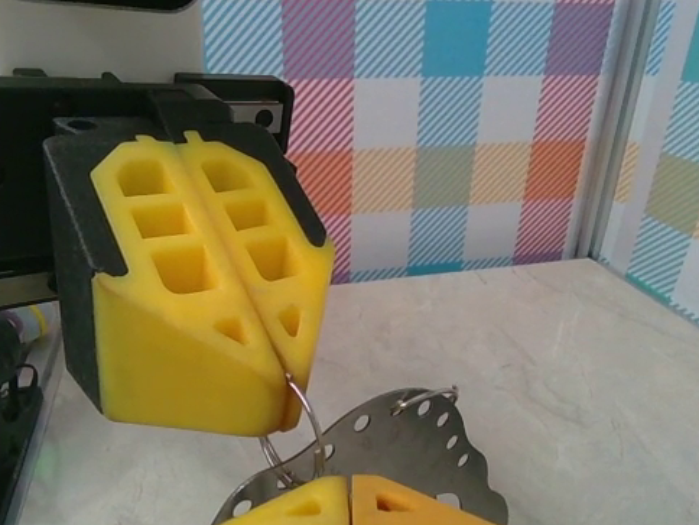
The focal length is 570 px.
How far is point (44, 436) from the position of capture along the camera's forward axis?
472 mm

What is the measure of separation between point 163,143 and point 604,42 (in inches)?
31.63

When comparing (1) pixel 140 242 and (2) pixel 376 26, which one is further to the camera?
(2) pixel 376 26

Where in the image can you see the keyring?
[315,417]

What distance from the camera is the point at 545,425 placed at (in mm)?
500

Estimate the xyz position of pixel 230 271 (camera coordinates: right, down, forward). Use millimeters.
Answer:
(-23, 2, 108)

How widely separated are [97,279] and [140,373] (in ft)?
0.06

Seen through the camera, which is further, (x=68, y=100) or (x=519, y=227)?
(x=519, y=227)

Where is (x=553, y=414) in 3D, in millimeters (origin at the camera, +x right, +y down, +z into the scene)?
(188, 140, 515)

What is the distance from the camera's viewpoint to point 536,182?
0.84 meters

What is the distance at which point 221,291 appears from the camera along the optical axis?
10.4 cm

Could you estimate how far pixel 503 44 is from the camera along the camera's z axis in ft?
2.43

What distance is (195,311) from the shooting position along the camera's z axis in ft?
0.33

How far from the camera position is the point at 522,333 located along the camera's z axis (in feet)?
2.11

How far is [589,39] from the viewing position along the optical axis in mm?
769

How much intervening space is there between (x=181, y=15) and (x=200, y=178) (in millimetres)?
50

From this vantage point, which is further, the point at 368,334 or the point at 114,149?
the point at 368,334

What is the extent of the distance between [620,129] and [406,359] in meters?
0.48
